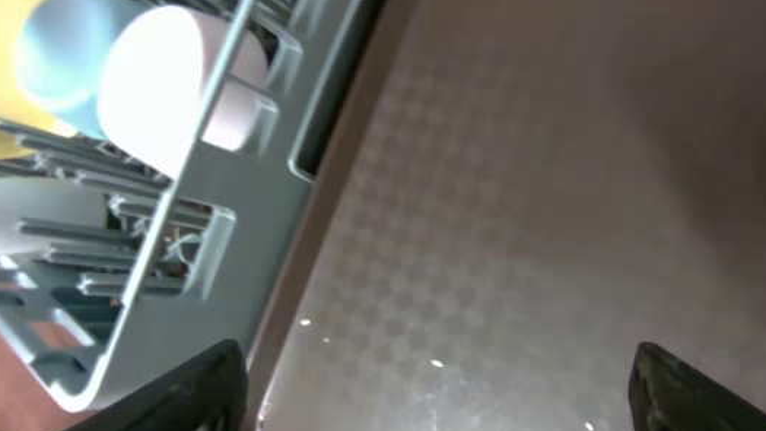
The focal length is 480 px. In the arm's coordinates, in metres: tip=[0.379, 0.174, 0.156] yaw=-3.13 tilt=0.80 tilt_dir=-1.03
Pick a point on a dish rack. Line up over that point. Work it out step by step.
Dish rack: pixel (139, 333)
Where the gripper would land: (581, 349)
Offset right in the image ≈ -0.221 m
Offset up in the image ≈ 0.006 m
Image right, in the arm's axes = (cos(yaw), sin(yaw)) = (cos(-3.13), sin(-3.13)) = (-1.000, -0.012)
Image up, in the arm's axes = (-sin(yaw), cos(yaw)) = (0.012, -1.000)
Move = offset right × image right + offset up × image up = -0.221 × (-1.000, -0.012) + 0.006 × (0.012, -1.000) = (0.221, -0.003) m
New position = tip + move = (0.379, 0.174) + (0.221, -0.003) = (0.600, 0.171) m
Length of the move = √(0.221² + (-0.003)²) = 0.221 m
Lined up to begin with (within 0.02 m)? 0.221 ≥ 0.02, so no
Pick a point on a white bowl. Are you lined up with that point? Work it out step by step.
White bowl: pixel (165, 50)
Where the gripper would land: (581, 349)
Offset right in the image ≈ -0.220 m
Offset up in the image ≈ 0.176 m
Image right, in the arm's axes = (cos(yaw), sin(yaw)) = (cos(-3.13), sin(-3.13)) = (-1.000, -0.012)
Image up, in the arm's axes = (-sin(yaw), cos(yaw)) = (0.012, -1.000)
Move = offset right × image right + offset up × image up = -0.220 × (-1.000, -0.012) + 0.176 × (0.012, -1.000) = (0.222, -0.173) m
New position = tip + move = (0.379, 0.174) + (0.222, -0.173) = (0.601, 0.001) m
Length of the move = √(0.222² + (-0.173)²) = 0.281 m
Lined up (within 0.02 m)? 0.281 ≥ 0.02, so no
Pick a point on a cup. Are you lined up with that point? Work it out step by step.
Cup: pixel (75, 27)
Where the gripper would land: (581, 349)
Offset right in the image ≈ -0.324 m
Offset up in the image ≈ 0.221 m
Image right, in the arm's axes = (cos(yaw), sin(yaw)) = (cos(-3.13), sin(-3.13)) = (-1.000, -0.012)
Image up, in the arm's axes = (-sin(yaw), cos(yaw)) = (0.012, -1.000)
Move = offset right × image right + offset up × image up = -0.324 × (-1.000, -0.012) + 0.221 × (0.012, -1.000) = (0.327, -0.217) m
New position = tip + move = (0.379, 0.174) + (0.327, -0.217) = (0.706, -0.043) m
Length of the move = √(0.327² + (-0.217)²) = 0.392 m
Lined up (within 0.02 m)? 0.392 ≥ 0.02, so no
